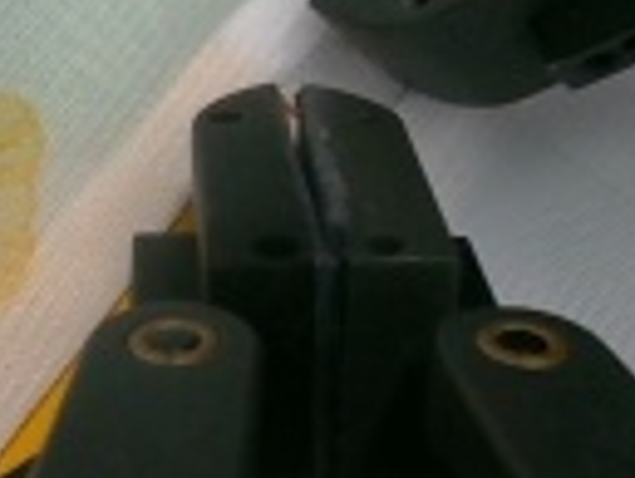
Prompt: I'm trying to figure out if point x=105, y=32 or point x=273, y=243 is closer to the camera. Which?
Response: Looking at point x=105, y=32 and point x=273, y=243, the camera sits closer to point x=273, y=243.

Prompt: Can you tell me which is farther away, point x=115, y=194 or point x=238, y=258?
Response: Checking point x=115, y=194 against point x=238, y=258, the farther from the camera turns out to be point x=115, y=194.

Prompt: What is the Euclidean distance between point x=494, y=101 and point x=273, y=243?
Response: The Euclidean distance from point x=494, y=101 to point x=273, y=243 measures 5.0 cm.

